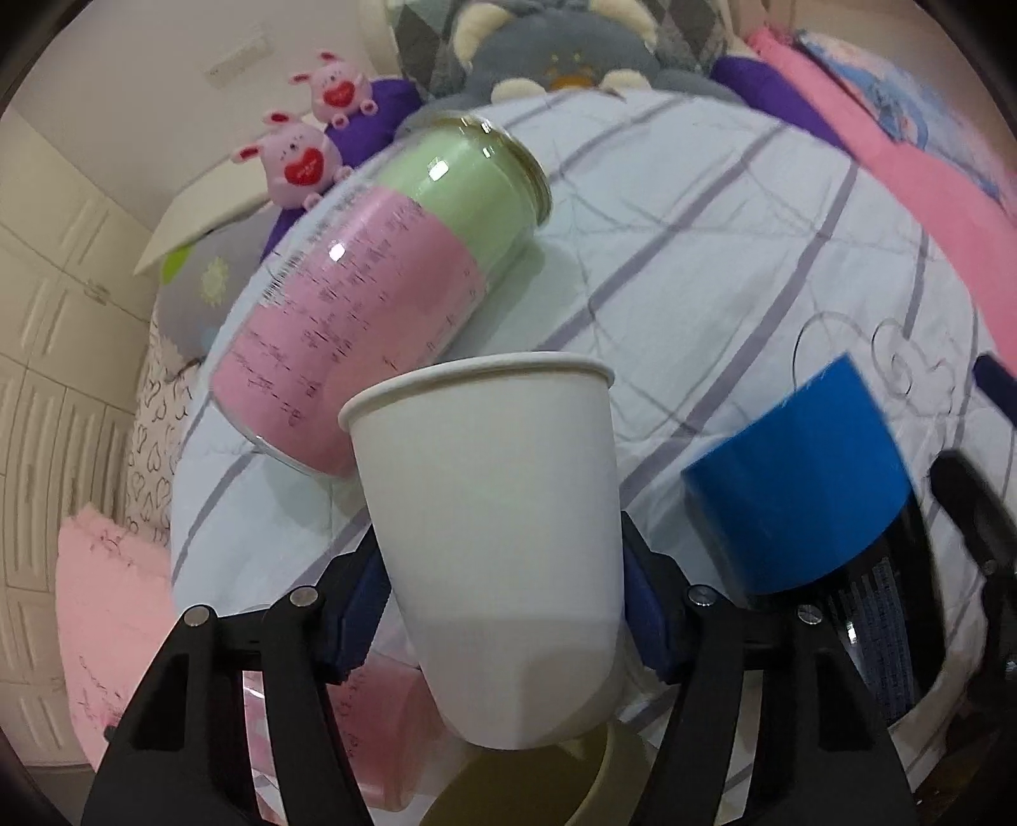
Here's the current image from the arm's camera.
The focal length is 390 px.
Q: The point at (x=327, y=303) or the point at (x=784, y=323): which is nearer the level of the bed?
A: point at (x=784, y=323)
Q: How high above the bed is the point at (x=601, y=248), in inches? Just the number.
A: 0.0
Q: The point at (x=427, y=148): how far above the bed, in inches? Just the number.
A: 2.4
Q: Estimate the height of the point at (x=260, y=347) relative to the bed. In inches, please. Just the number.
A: 2.4
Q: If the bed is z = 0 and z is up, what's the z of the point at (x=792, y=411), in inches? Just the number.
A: 2.2
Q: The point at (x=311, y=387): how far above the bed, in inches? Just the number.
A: 2.0
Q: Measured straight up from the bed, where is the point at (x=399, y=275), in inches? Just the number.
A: 2.0
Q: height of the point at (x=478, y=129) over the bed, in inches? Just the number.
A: 2.4
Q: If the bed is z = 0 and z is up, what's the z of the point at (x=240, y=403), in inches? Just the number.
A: 2.4
